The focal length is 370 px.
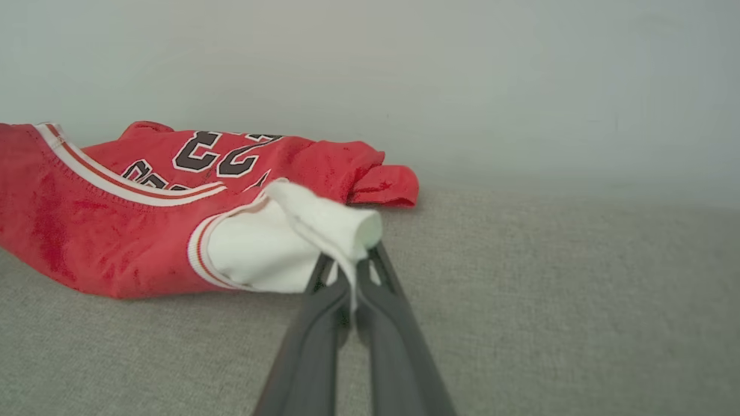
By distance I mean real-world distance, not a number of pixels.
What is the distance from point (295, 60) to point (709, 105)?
406mm

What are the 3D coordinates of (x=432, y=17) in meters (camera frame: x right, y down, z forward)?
(0.057, -0.176, 0.343)

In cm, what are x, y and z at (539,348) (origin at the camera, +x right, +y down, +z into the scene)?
(9.0, 7.5, 19.7)

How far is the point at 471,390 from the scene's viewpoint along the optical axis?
0.180m

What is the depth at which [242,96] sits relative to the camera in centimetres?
42.9

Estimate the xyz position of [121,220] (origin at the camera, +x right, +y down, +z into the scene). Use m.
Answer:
(-0.181, 0.009, 0.252)

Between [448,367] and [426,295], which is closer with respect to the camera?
[448,367]

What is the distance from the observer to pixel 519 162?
0.430m

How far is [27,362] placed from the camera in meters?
0.194

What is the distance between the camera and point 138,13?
14.97 inches

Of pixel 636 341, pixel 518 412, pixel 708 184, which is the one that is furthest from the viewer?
pixel 708 184

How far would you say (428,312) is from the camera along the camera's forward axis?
21.4 centimetres

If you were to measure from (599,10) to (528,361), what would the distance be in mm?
300

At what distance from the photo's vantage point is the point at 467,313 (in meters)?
0.213

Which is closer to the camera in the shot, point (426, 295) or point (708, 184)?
point (426, 295)

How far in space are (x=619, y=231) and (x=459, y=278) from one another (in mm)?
126

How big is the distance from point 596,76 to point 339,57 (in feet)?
0.814

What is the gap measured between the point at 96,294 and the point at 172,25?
30.3cm

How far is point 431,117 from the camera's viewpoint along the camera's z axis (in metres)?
0.410

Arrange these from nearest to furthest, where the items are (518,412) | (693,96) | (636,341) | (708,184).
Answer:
(518,412), (636,341), (693,96), (708,184)

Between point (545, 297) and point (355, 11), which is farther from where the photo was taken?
point (355, 11)

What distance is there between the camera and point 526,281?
23.0cm

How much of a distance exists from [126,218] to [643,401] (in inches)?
12.97
